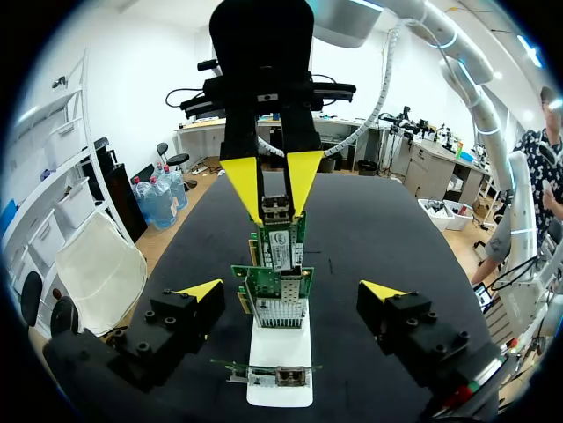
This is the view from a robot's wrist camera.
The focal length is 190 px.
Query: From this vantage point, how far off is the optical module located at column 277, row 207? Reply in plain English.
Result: The range from the camera to the optical module located at column 277, row 207 is 0.110 meters.
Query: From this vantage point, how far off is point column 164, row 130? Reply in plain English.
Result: The range from the camera to point column 164, row 130 is 1.954 meters.
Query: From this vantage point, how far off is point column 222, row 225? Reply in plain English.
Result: The range from the camera to point column 222, row 225 is 0.412 meters.
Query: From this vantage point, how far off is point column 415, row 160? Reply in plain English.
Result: The range from the camera to point column 415, row 160 is 1.607 meters.
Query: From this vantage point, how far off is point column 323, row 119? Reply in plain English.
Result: The range from the camera to point column 323, row 119 is 2.137 meters.
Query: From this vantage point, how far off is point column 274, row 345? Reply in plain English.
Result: The range from the camera to point column 274, row 345 is 0.201 meters.
